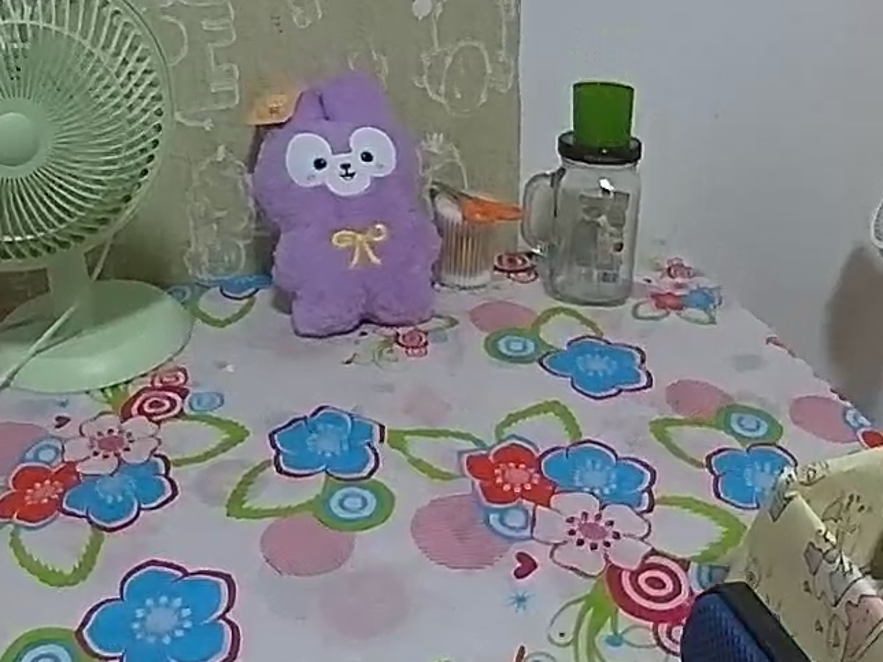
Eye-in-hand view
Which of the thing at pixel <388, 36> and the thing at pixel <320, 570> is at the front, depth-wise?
thing at pixel <320, 570>

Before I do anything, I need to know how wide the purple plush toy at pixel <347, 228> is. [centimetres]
12.8

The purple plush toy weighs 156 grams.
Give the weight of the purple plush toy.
156 grams

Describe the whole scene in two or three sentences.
A table covered with a floral cloth holds a pale green fan, a purple plush toy, a container of thin sticks and a clear glass jar with a handle and a green top. Behind them are a patterned tan surface and a plain pale wall. Part of a dark blue object and some yellowish printed fabric show at the lower right.

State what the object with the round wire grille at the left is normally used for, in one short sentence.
It is used to blow air and keep people cool.

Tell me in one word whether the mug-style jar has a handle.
Yes

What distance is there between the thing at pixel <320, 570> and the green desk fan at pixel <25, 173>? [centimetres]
30.7

